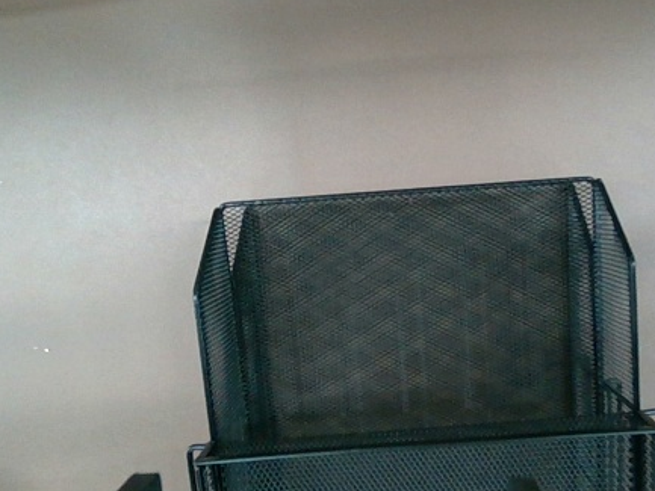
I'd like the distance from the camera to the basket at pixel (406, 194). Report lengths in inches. 16.9
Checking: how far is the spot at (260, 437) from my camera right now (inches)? 16.8
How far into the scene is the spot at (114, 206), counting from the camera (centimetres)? 46.2
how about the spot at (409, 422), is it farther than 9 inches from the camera yep
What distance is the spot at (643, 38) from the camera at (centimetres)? 41.0
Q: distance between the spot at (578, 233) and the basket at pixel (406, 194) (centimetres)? 12.8
